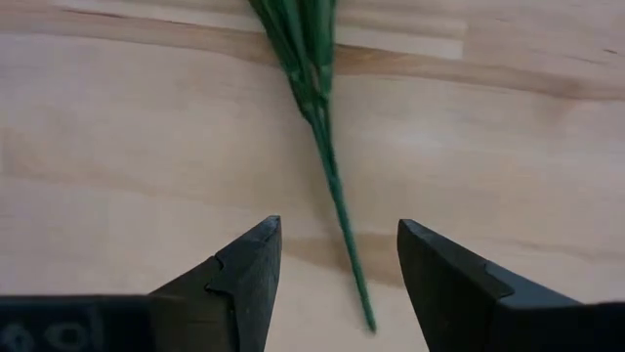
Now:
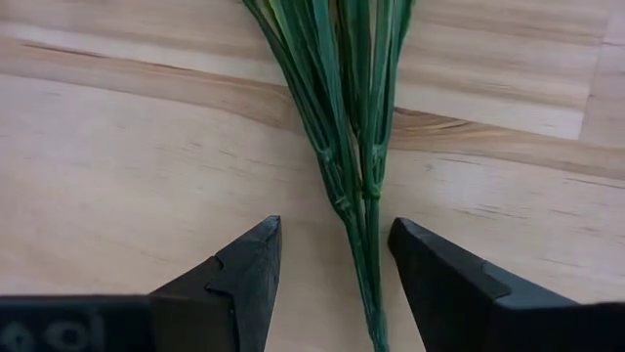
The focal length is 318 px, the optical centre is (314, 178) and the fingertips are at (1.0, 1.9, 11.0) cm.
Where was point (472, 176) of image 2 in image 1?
[392, 87]
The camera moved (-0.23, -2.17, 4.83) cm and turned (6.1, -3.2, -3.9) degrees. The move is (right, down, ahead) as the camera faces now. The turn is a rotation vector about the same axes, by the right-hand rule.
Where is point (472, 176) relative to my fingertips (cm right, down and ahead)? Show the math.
Match in image 1: (392, 87)
Lens distortion: small
Without the rotation = (392, 87) rotated by (-6.1, 3.2, 3.9) degrees = (414, 128)
Disparity in x = 414 − 472 = -58 px
Pixels from centre = 414 − 314 = 100 px
Depth = (focal length × move right − pixels from centre × move ahead) ÷ disparity = (318 × (-0.23) − 100 × 4.83) ÷ (-58) = (-73.14 − 483) ÷ (-58) = -556.14 ÷ (-58) = 9.6 cm
Right of the camera = (x − centre x) × depth ÷ focal length = (472 − 314) × 9.6 ÷ 318 = 4.8 cm
Down from the camera = (y − centre y) × depth ÷ focal length = (176 − 178) × 9.6 ÷ 318 = -0.1 cm
Offset = (right, down, depth) − fingertips = (4.8, -0.1, 9.6) − (1.0, 1.9, 11.0) = (3.8, -2.0, -1.4) cm
Would closing now pinch that exact spot? no
